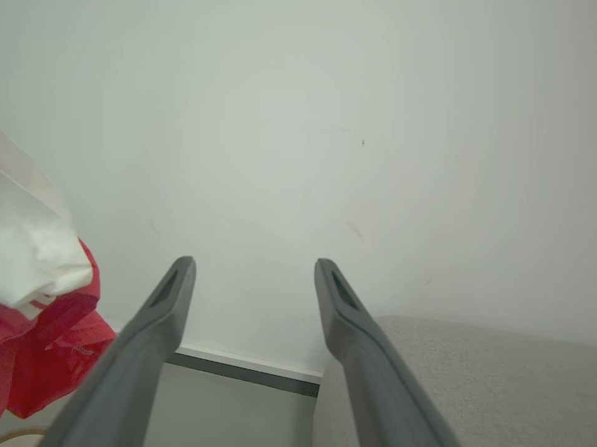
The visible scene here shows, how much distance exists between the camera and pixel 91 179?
2.024ft

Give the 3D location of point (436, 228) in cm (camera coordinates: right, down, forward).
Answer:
(25.6, 1.1, 60.2)

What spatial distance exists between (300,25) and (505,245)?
0.54 m

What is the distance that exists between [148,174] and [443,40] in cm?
57.8

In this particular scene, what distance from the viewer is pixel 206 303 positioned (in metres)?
0.68

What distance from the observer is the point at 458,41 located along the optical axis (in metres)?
0.52

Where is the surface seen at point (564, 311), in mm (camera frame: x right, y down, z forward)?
(523, 175, 626)

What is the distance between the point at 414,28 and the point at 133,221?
641 mm

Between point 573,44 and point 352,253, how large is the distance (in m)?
0.48

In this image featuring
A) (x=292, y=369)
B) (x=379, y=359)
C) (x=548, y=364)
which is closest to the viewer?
(x=379, y=359)

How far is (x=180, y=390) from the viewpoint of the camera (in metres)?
0.67

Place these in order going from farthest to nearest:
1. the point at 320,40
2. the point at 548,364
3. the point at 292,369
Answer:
the point at 292,369 > the point at 320,40 > the point at 548,364

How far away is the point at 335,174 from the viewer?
587 millimetres

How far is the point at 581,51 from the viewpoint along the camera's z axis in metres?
0.51

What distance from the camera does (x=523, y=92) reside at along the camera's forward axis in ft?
1.75

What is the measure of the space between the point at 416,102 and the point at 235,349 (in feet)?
2.11

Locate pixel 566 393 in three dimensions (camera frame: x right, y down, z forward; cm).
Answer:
(29.9, 19.0, 34.2)

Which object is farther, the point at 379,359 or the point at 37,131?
the point at 37,131

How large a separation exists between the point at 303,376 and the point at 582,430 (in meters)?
0.52

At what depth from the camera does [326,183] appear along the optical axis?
59.2 cm

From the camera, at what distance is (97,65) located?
557mm

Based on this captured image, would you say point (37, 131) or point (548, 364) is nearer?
point (548, 364)

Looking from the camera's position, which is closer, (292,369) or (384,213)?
(384,213)
